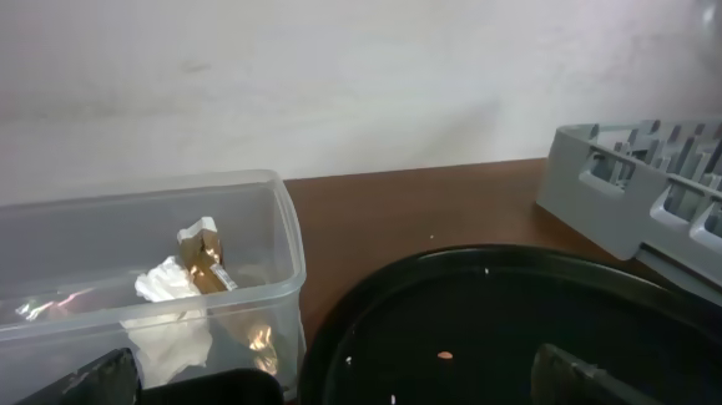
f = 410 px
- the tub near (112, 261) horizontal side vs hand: left
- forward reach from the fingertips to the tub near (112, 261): 26 centimeters
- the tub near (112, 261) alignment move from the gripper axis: 22 centimeters to the left and 13 centimeters down
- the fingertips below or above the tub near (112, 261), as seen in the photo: below
